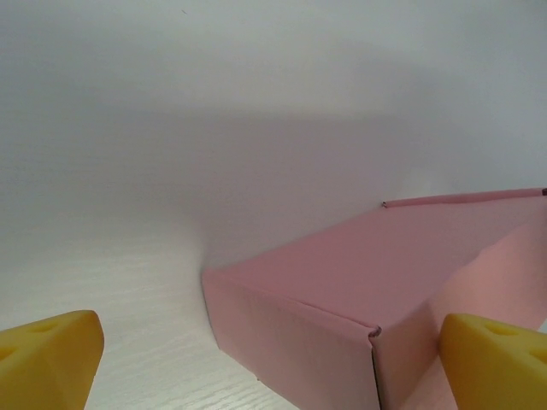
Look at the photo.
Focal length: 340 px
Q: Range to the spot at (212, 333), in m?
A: 0.170 meters
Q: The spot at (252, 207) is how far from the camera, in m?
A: 0.191 meters
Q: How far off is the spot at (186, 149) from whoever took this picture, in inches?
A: 6.8 inches
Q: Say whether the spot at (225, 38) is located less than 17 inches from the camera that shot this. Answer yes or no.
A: Yes
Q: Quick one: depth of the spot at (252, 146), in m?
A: 0.196 meters
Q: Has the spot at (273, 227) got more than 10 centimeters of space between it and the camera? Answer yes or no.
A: Yes
